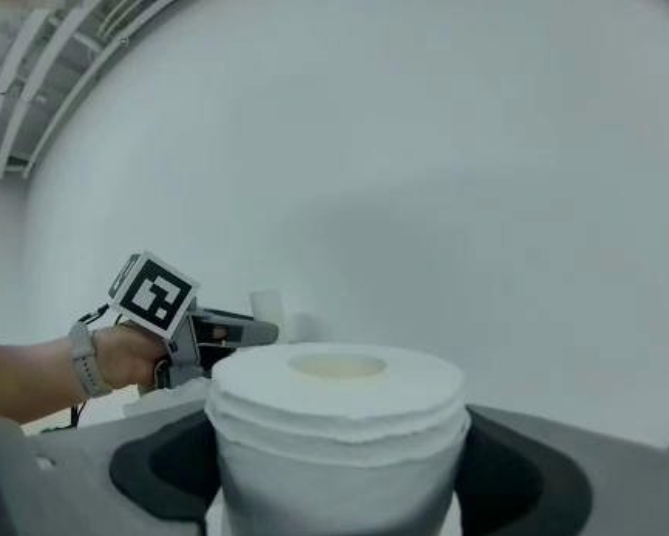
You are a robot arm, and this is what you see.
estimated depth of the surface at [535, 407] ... 0.279 m
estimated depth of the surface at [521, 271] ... 0.312 m
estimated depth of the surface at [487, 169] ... 0.337 m
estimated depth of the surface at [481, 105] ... 0.346 m
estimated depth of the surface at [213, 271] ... 0.432 m
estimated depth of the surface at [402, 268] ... 0.354 m
